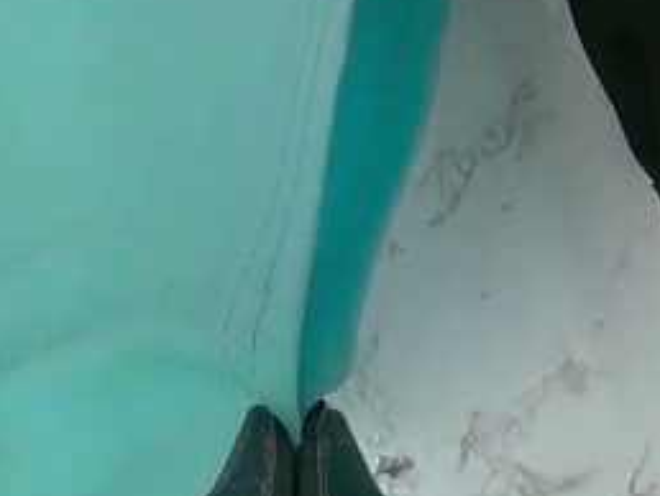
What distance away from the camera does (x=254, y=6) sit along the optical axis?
0.779 feet

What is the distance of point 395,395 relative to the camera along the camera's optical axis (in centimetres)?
23.9

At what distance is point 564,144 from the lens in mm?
224

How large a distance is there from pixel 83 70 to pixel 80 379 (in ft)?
0.260

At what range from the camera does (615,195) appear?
222mm

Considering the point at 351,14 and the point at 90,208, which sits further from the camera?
the point at 90,208

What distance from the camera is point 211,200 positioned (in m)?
0.241

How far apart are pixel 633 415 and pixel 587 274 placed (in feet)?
0.109

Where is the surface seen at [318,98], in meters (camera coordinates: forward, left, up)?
(0.229, 0.003, 0.034)

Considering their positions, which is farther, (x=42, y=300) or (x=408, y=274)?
(x=42, y=300)

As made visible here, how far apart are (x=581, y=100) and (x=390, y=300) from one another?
2.48 inches

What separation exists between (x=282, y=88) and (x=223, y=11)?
0.025m

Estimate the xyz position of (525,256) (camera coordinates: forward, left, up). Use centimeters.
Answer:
(22.8, -4.4, -0.2)

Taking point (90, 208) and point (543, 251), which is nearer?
point (543, 251)

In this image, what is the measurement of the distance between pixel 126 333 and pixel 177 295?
17 millimetres

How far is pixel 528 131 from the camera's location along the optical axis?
0.227m

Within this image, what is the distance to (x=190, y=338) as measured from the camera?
0.779ft

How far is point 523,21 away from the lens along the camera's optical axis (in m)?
0.225

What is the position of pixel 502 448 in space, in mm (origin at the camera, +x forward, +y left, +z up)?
(232, -40, -47)

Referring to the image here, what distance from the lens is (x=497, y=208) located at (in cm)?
23.0
